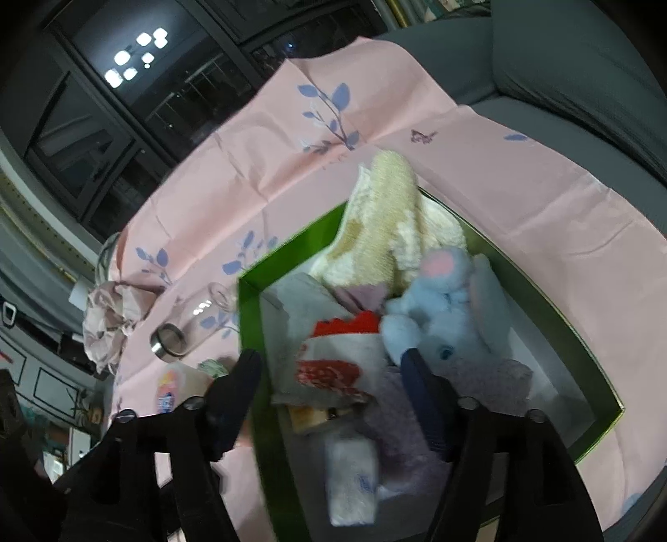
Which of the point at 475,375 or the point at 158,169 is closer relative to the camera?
the point at 475,375

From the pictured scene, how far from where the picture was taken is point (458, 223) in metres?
0.17

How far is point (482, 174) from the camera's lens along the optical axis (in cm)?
28.3

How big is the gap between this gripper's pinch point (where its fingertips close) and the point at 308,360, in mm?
52

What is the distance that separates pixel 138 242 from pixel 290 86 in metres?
0.56

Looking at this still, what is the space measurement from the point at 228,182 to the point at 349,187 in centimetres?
30.1

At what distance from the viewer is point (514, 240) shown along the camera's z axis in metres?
0.21

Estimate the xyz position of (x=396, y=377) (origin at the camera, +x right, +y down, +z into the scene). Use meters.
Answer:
(0.037, 0.052, 0.138)

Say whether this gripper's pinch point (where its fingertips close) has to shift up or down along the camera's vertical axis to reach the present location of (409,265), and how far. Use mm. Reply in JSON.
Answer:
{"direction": "up", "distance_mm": 50}

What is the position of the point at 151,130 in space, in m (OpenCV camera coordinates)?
(-0.852, -0.737, 0.829)

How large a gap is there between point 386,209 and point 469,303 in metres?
0.09

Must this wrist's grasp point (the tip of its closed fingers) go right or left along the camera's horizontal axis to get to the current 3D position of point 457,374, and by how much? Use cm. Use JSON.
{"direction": "right", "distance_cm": 6.5}

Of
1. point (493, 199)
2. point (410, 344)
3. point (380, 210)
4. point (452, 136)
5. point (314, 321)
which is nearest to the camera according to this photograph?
point (410, 344)

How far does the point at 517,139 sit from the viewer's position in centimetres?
28.7

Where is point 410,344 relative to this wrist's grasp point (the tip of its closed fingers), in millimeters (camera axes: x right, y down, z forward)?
(43, -4, 8)

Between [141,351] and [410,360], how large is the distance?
65.3cm

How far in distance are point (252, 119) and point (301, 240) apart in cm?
42.0

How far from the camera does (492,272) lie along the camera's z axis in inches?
5.51

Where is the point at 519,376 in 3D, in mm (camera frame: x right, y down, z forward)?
(96, 46, 100)

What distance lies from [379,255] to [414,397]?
0.11 meters

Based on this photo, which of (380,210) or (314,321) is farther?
(314,321)

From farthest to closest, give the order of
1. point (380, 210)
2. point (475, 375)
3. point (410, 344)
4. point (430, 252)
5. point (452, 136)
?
point (452, 136) > point (380, 210) > point (430, 252) > point (410, 344) > point (475, 375)

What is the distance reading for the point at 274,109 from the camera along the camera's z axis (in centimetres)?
45.8

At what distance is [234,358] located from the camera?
31.8cm

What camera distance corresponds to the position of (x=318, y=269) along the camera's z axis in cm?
27.5

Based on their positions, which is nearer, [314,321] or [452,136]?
[314,321]

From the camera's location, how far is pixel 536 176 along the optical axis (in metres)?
0.24
